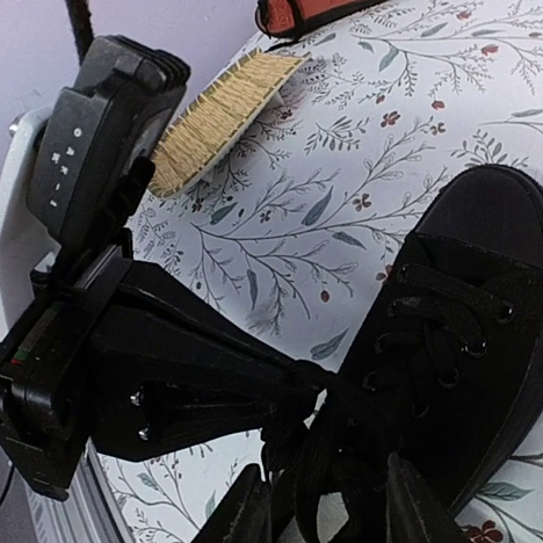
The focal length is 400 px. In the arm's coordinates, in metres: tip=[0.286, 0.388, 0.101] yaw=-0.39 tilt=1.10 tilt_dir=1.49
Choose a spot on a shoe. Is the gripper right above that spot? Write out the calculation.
Shoe: pixel (457, 353)
Spot straight below the gripper: (378, 481)
Offset right in the image ~ 0.028 m
Offset up in the image ~ 0.046 m
Image right, in the arm's axes = (cos(yaw), sin(yaw)) = (cos(-0.39), sin(-0.39)) = (0.925, -0.380)
Image up, in the arm's axes = (-sin(yaw), cos(yaw)) = (0.380, 0.925)
Move = offset right * image right + offset up * image up = 0.028 * (0.925, -0.380) + 0.046 * (0.380, 0.925) = (0.043, 0.032) m
Target = tip + move = (0.286, 0.388) + (0.043, 0.032) = (0.329, 0.420) m
Distance to move = sqrt(0.043**2 + 0.032**2) = 0.054 m
Lined up (within 0.02 m)? 0.054 >= 0.02, so no
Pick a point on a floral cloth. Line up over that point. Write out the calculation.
Floral cloth: pixel (414, 92)
Spot straight below the gripper: (378, 481)
Offset right in the image ~ 0.036 m
Offset up in the image ~ 0.269 m
Image right, in the arm's axes = (cos(yaw), sin(yaw)) = (cos(-0.39), sin(-0.39)) = (0.925, -0.380)
Image up, in the arm's axes = (-sin(yaw), cos(yaw)) = (0.380, 0.925)
Move = offset right * image right + offset up * image up = 0.036 * (0.925, -0.380) + 0.269 * (0.380, 0.925) = (0.136, 0.235) m
Target = tip + move = (0.286, 0.388) + (0.136, 0.235) = (0.422, 0.623) m
Distance to move = sqrt(0.136**2 + 0.235**2) = 0.272 m
Lined up before the move (within 0.02 m)? 0.272 >= 0.02, so no
